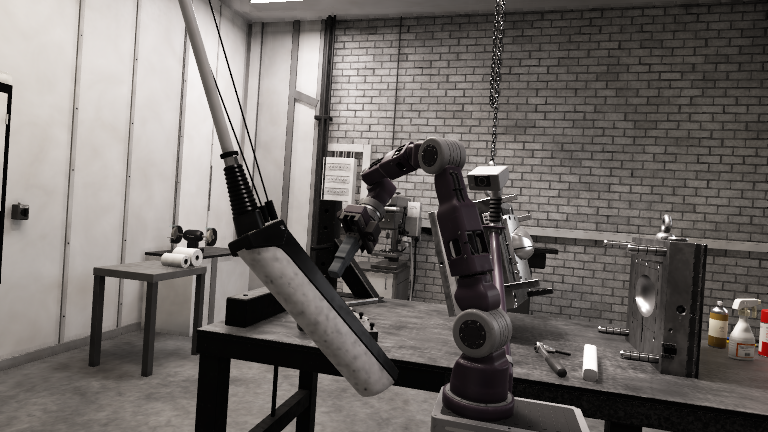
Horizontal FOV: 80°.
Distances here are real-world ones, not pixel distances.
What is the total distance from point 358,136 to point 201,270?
8.501ft

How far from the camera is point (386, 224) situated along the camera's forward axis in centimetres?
463.7

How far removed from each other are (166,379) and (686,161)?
522.7cm

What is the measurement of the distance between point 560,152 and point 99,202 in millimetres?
4603

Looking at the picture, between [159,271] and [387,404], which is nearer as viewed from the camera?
[387,404]

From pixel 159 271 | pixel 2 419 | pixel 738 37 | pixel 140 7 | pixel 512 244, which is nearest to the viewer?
pixel 512 244

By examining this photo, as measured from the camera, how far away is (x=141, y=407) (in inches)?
112.31

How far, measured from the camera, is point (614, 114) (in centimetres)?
488.7

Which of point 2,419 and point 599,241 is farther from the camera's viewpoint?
point 599,241

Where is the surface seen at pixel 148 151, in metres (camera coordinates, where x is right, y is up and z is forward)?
(-2.331, 0.638, 4.500)

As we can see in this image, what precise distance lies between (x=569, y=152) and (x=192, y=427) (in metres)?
4.381

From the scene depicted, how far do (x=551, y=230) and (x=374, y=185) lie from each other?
4.335 m

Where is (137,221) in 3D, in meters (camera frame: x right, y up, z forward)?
(-2.399, -0.054, 4.424)

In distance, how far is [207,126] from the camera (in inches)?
210.03

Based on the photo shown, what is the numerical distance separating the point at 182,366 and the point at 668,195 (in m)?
4.918

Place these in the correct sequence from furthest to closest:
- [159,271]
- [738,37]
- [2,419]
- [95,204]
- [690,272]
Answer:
[738,37] → [95,204] → [159,271] → [2,419] → [690,272]

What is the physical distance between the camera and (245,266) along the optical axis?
17.269 ft

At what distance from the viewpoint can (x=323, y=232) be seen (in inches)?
94.13

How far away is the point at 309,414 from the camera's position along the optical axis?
2.422m

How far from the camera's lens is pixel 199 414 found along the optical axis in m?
1.598

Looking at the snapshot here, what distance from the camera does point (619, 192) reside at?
191.84 inches

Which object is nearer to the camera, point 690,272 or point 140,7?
point 690,272

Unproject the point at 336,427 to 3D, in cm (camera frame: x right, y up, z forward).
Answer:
(-28.9, -128.5, 276.2)
